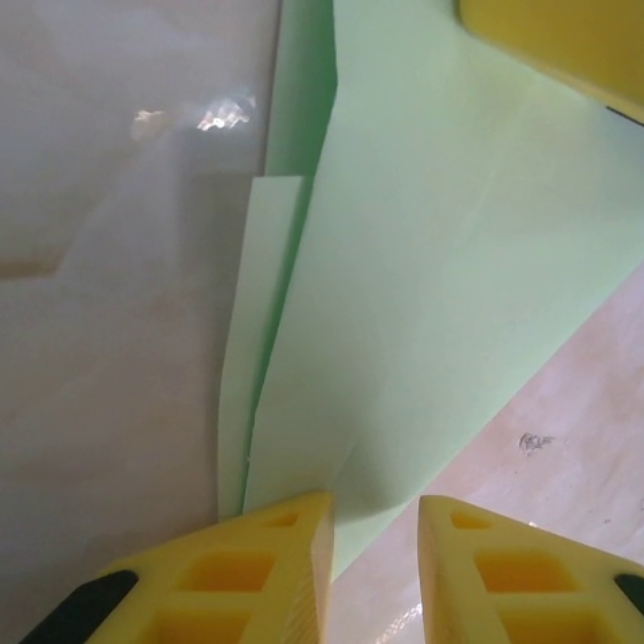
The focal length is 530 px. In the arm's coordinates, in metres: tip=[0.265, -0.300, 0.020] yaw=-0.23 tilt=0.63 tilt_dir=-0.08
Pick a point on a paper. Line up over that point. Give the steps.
Paper: pixel (447, 270)
Going straight down, the gripper lands at: (359, 503)
Offset right in the image ≈ 0.019 m
Offset up in the image ≈ 0.041 m
Image right, in the arm's axes = (cos(yaw), sin(yaw)) = (cos(-0.23), sin(-0.23)) = (0.974, -0.228)
Image up, in the arm's axes = (-sin(yaw), cos(yaw)) = (0.228, 0.974)
Move = offset right × image right + offset up × image up = 0.019 × (0.974, -0.228) + 0.041 × (0.228, 0.974) = (0.028, 0.036) m
Goal = tip + move = (0.265, -0.300) + (0.028, 0.036) = (0.293, -0.264) m
Distance to move = √(0.028² + 0.036²) = 0.046 m
Lined up before moving (within 0.02 m)? 0.046 ≥ 0.02, so no
